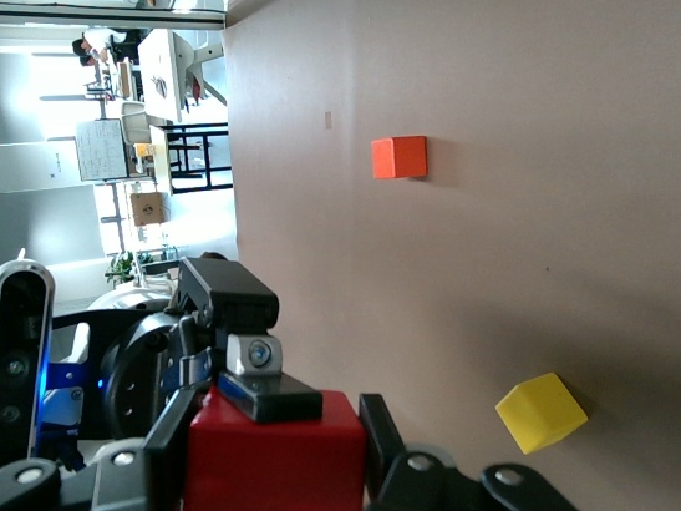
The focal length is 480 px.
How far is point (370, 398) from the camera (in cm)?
14.9
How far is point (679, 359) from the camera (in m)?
0.350
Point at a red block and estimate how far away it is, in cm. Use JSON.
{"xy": [267, 480], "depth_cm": 13.7}
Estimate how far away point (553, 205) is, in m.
0.430
